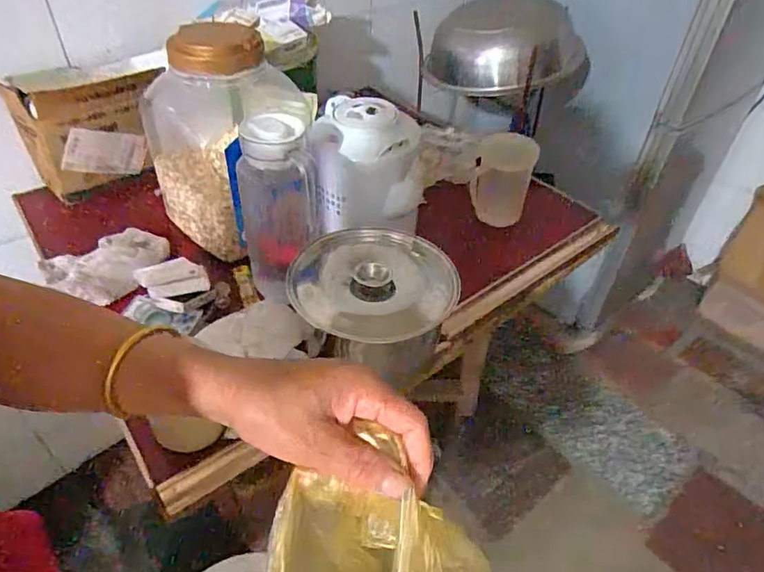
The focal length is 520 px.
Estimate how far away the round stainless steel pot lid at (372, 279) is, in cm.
61.2
